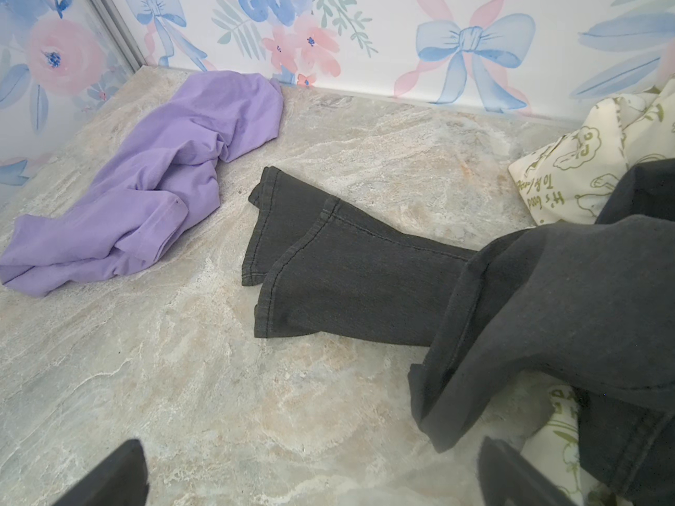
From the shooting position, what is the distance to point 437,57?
0.51 metres

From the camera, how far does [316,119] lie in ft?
1.82

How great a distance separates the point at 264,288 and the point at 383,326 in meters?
0.13

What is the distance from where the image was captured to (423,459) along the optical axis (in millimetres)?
302

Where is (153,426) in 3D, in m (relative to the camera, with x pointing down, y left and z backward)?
(0.166, 0.188, -0.344)

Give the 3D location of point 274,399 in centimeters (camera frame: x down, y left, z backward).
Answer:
(13.7, 6.4, -34.3)

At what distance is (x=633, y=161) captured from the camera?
12.87 inches

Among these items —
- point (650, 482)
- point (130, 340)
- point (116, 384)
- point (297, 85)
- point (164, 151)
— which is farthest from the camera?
point (297, 85)

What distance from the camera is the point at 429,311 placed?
1.045 feet

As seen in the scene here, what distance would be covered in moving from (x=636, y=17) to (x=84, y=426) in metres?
0.71

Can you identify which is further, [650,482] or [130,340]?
[130,340]

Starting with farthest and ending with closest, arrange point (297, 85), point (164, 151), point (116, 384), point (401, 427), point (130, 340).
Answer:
point (297, 85), point (164, 151), point (130, 340), point (116, 384), point (401, 427)

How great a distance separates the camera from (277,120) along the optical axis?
0.55 metres

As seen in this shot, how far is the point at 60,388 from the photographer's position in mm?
379

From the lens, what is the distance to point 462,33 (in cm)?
47.1

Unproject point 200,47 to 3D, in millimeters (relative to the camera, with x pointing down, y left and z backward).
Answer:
(-374, 267, -667)

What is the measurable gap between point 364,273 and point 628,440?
216mm

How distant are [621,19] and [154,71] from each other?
76.0 centimetres

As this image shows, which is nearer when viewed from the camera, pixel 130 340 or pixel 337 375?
pixel 337 375

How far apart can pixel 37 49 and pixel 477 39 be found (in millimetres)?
742

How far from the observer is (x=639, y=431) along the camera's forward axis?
0.19m

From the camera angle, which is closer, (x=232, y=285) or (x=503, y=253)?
(x=503, y=253)

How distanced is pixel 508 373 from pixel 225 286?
0.32 meters
